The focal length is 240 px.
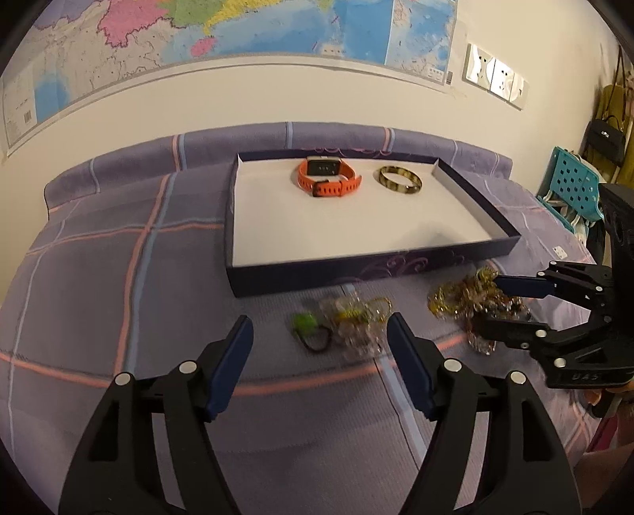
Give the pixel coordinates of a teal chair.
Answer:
[571, 185]

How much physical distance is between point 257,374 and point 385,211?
0.203 meters

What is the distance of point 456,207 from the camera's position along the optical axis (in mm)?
284

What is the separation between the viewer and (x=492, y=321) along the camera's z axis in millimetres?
136

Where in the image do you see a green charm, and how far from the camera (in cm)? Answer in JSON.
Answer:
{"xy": [305, 323], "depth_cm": 14.5}

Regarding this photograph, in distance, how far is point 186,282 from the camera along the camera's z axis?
0.540 ft

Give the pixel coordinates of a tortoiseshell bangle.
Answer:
(399, 180)

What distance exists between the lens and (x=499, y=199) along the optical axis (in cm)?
32.8

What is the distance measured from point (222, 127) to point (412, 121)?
329 millimetres

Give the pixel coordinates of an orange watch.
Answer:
(328, 176)

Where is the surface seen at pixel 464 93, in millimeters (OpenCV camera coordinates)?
(296, -328, 346)

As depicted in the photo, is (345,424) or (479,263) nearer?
(345,424)

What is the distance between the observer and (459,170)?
375 millimetres

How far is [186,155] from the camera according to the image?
298 mm

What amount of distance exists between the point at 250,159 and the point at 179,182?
0.094m

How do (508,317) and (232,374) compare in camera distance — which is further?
(508,317)

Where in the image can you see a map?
[237,31]

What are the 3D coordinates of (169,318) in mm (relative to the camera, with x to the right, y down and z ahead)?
(-103, 43, 141)

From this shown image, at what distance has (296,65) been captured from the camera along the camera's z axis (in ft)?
0.900

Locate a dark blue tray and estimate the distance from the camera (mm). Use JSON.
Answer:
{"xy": [396, 269], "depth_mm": 182}

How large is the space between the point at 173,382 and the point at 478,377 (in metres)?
0.106

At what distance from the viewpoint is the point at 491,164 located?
0.456 metres

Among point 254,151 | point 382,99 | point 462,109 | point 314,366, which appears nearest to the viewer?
point 314,366
